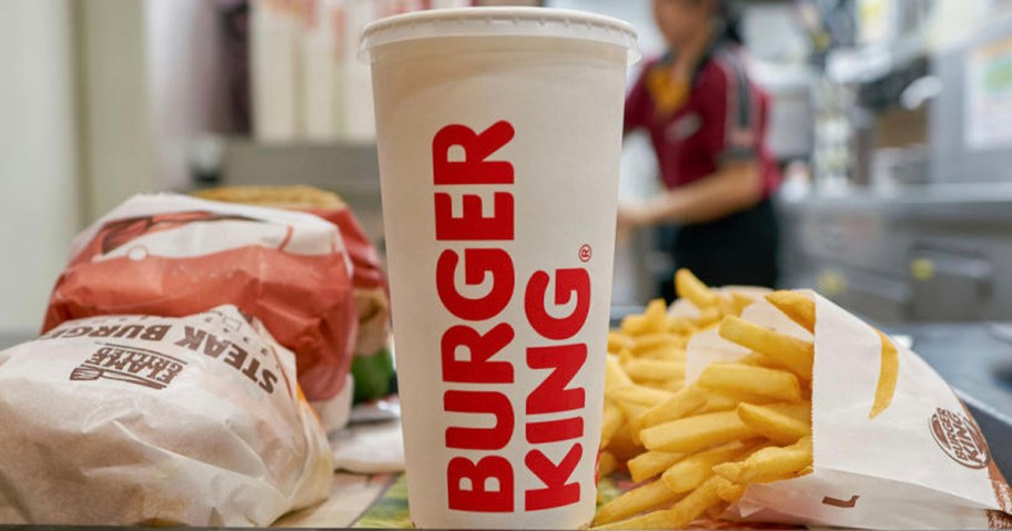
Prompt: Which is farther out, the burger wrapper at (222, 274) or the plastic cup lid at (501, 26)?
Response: the burger wrapper

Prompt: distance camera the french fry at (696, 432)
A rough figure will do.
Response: 19 in

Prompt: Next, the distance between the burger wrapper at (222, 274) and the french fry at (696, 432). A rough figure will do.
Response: 8 in

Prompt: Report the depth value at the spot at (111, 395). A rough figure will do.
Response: 18 in

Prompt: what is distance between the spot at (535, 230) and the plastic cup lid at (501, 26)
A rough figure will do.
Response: 3 in

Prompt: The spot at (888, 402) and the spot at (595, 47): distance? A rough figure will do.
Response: 7 in

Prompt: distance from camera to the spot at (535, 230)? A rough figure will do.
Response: 17 in

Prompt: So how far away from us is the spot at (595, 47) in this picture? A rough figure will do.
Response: 17 in

